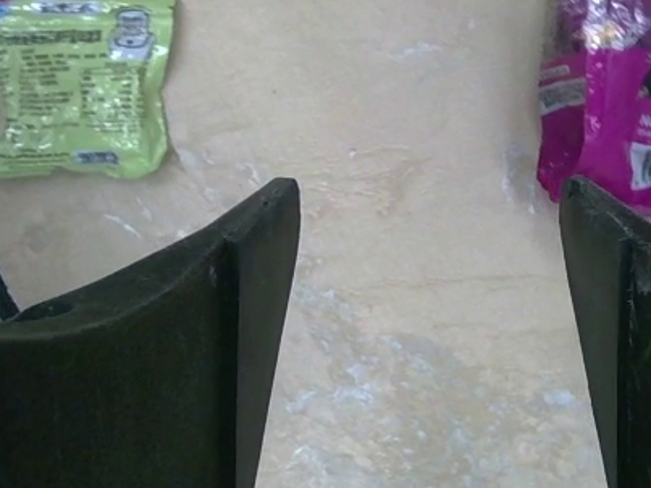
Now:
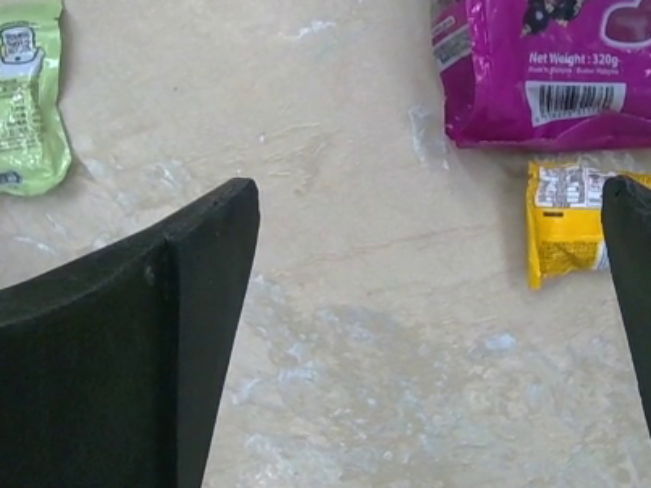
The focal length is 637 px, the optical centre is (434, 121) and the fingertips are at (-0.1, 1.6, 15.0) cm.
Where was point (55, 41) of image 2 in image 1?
[167, 29]
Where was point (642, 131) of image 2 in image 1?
out of view
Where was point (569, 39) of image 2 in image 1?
out of view
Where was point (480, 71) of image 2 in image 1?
[590, 131]
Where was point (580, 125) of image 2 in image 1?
out of view
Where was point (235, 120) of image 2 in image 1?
[327, 131]
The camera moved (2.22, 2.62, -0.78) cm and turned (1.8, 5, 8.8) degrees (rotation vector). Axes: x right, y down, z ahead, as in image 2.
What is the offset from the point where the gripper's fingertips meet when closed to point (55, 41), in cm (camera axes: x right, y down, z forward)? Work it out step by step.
Same point in image 1: (167, 29)
Lens distortion: small
Without the rotation = (167, 29) rotated by (-1.8, -5, -8.8) degrees = (90, 94)
Disparity in y = 94 - 41 = 53 px
Pixels from centre = 94 - 121 = -27 px
Depth = (focal length * move down - pixels from centre * move ahead) / disparity = (637 * 2.62 - (-27) * (-0.78)) / 53 = (1668.94 - 21.06) / 53 = 1647.88 / 53 = 31.1 cm
Right of the camera ~ -18.7 cm
Down from the camera ~ -4.0 cm
Offset = (right, down, depth) - fingertips = (-18.7, -4.0, 31.1) - (-0.1, 1.6, 15.0) = (-18.6, -5.6, 16.1) cm
Would the fingertips close on that exact spot? no
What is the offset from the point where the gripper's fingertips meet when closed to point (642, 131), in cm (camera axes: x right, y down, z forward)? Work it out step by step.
Same point in image 1: out of view, so can't triangulate
Depth by eye ~ 31.4 cm
Right of the camera = (x - centre x) * depth / focal length = (642 - 434) * 31.4 / 637 = 10.3 cm
Down from the camera = (y - centre y) * depth / focal length = (131 - 121) * 31.4 / 637 = 0.5 cm
Offset = (right, down, depth) - fingertips = (10.3, 0.5, 31.4) - (-0.1, 1.6, 15.0) = (10.4, -1.1, 16.4) cm
Would the fingertips close on that exact spot? no
